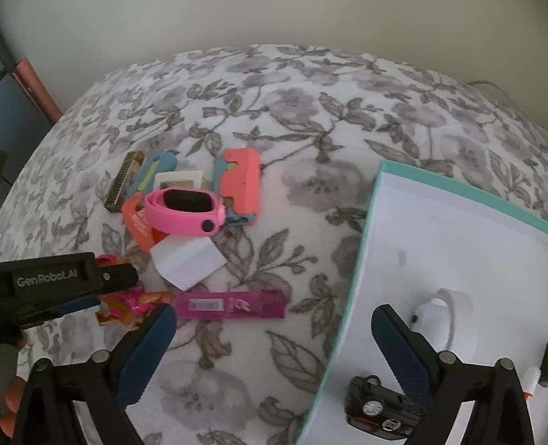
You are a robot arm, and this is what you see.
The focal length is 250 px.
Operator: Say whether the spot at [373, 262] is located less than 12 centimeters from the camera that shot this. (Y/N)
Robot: N.
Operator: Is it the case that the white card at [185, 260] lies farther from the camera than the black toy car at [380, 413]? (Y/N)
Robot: Y.
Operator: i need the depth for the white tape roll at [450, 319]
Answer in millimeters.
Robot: Approx. 99 millimeters.
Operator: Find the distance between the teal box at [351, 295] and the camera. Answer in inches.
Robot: Approx. 5.1 inches.
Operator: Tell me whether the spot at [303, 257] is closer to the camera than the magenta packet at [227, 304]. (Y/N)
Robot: N.
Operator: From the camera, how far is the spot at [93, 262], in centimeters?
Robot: Approx. 10.0 centimeters.
